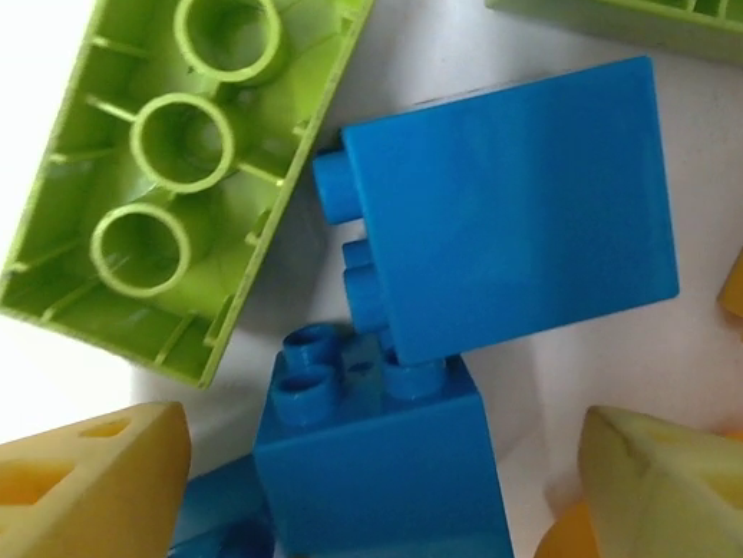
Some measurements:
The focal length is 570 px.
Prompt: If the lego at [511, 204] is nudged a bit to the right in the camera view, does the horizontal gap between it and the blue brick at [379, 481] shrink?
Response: No.

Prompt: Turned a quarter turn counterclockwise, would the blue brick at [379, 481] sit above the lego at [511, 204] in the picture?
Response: No.

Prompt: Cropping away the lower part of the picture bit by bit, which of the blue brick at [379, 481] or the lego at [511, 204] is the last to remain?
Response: The lego.

